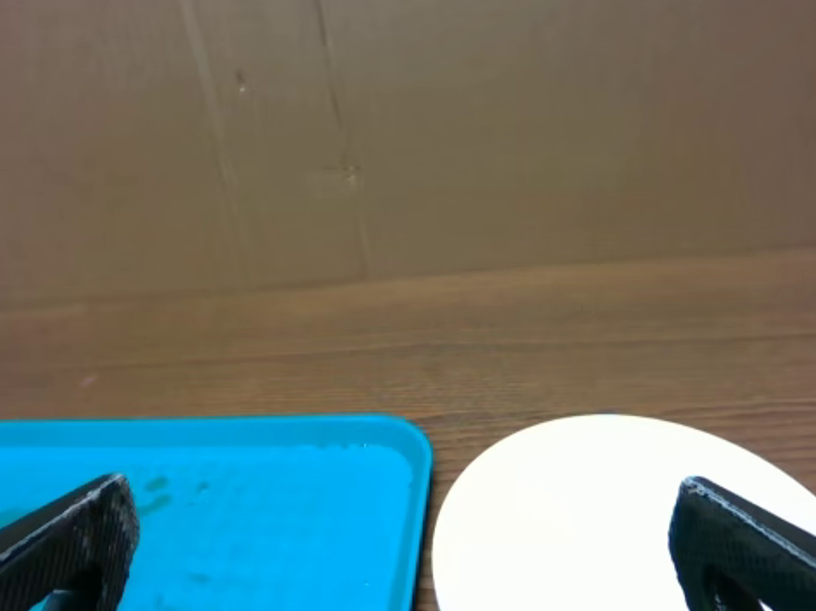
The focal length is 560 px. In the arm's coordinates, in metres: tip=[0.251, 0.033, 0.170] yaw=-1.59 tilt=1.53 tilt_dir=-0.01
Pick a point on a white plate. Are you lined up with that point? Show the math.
White plate: at (596, 508)
Where the gripper would land, going straight down: below the picture
Offset right in the picture ~ 0.079 m
Offset up in the picture ~ 0.150 m
Picture right, in the arm's axes = (cos(yaw), sin(yaw)) = (cos(-1.59), sin(-1.59)) = (-0.019, -1.000)
Picture up, in the arm's axes = (-sin(yaw), cos(yaw)) = (1.000, -0.019)
Move = offset right * picture right + offset up * picture up = 0.079 * (-0.019, -1.000) + 0.150 * (1.000, -0.019) = (0.148, -0.082) m
Target = tip + move = (0.251, 0.033) + (0.148, -0.082) = (0.399, -0.049) m
Length of the move = sqrt(0.148**2 + (-0.082)**2) = 0.169 m
Lined up (within 0.02 m)? 0.169 >= 0.02, so no
